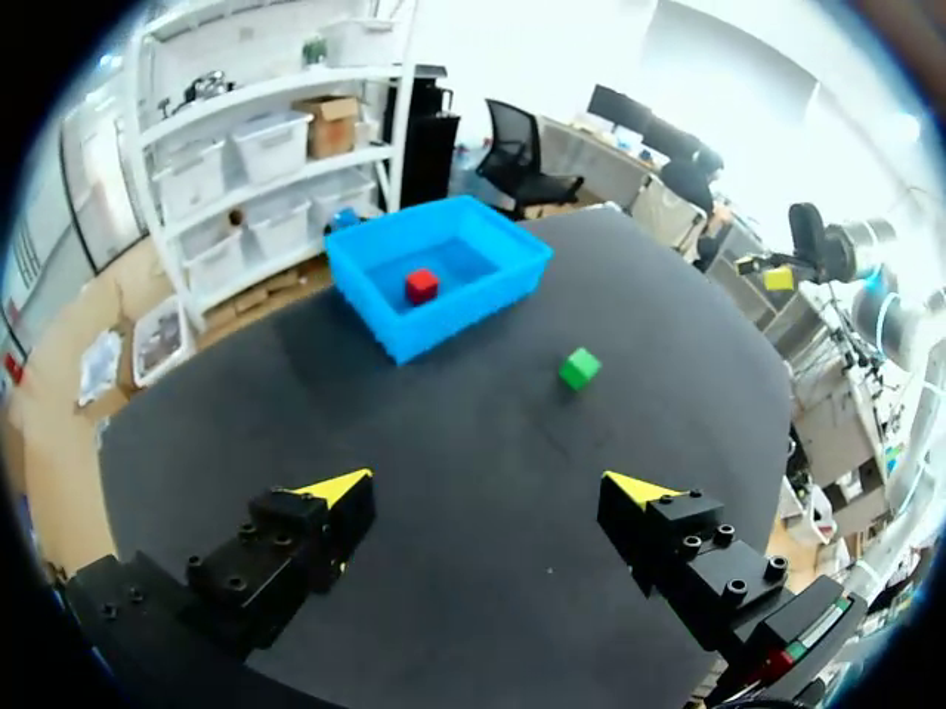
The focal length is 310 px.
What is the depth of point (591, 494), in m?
0.269
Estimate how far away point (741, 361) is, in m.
0.478
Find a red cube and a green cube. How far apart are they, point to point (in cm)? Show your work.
Red cube: at (422, 281), depth ≈ 34.3 cm
Green cube: at (583, 365), depth ≈ 32.5 cm
Offset in the image plane ≈ 20.2 cm
Depth offset = 34.3 − 32.5 = 1.8 cm
Distance = √(offset in the image plane² + depth offset²) = √(20.2² + 1.8²) = 20.3 cm
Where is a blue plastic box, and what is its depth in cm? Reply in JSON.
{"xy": [488, 262], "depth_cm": 44.0}
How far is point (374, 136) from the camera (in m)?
1.125
